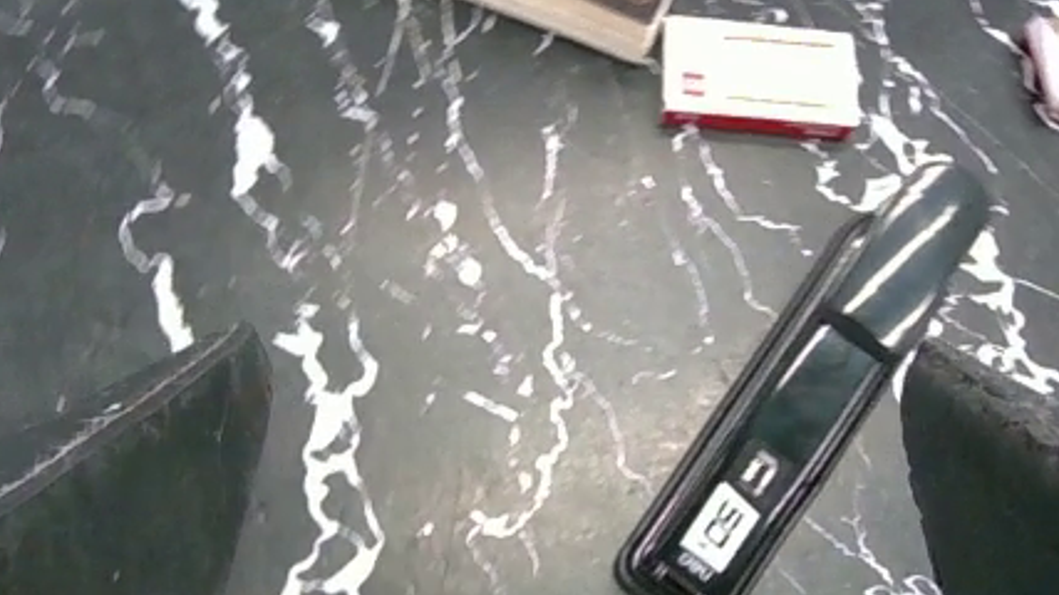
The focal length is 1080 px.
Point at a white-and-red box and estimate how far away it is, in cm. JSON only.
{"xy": [755, 75], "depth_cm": 37.8}
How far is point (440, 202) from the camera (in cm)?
35.7
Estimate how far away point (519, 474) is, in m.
0.32
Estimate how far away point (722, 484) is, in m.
0.29
